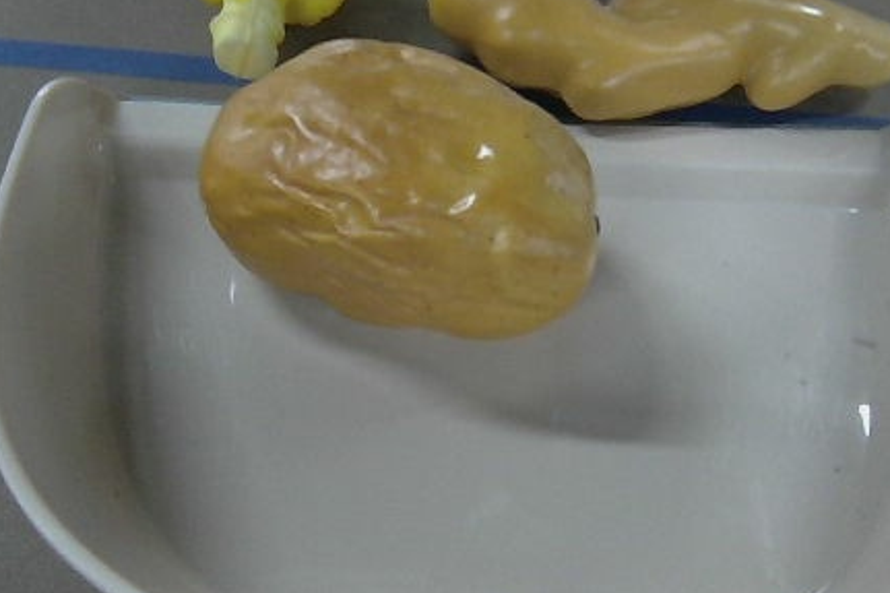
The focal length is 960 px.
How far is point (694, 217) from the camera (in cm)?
25.9
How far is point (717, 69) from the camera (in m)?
0.261
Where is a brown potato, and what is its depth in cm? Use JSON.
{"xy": [383, 180], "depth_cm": 19.7}
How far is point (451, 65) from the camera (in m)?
0.212
